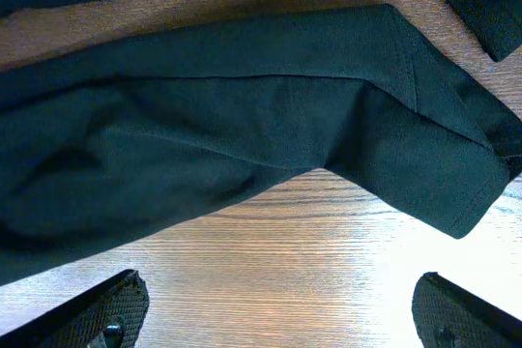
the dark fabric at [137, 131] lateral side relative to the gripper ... Left.
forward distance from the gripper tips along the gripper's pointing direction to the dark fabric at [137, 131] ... 4 in.
